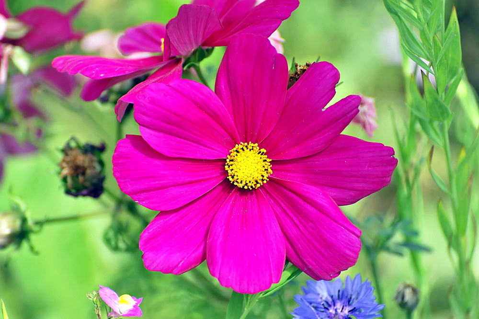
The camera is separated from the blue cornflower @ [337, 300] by 17.9 cm.
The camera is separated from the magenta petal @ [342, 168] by 16.9 cm.
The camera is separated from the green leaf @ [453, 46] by 18.1 cm.
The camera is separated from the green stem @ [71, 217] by 23.4 cm.
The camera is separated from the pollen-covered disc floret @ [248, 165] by 17.6 cm.
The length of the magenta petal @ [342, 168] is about 3.4 cm.
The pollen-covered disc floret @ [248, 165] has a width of 1.3 cm.
